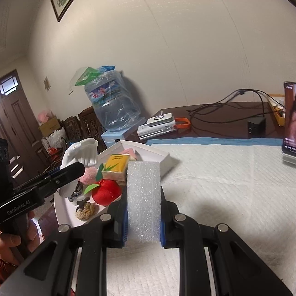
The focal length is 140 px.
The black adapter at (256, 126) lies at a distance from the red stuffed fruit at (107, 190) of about 41.7 centimetres.
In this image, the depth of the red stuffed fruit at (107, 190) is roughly 28.3 centimetres.
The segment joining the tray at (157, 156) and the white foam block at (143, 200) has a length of 28.5 centimetres.
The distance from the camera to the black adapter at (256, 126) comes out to 30.4 centimetres.
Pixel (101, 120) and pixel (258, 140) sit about 88.0 centimetres from each other.
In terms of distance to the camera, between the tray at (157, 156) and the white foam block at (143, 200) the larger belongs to the tray.
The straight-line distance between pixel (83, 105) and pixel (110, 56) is 75.6 centimetres.
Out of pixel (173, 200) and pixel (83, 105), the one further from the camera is pixel (83, 105).
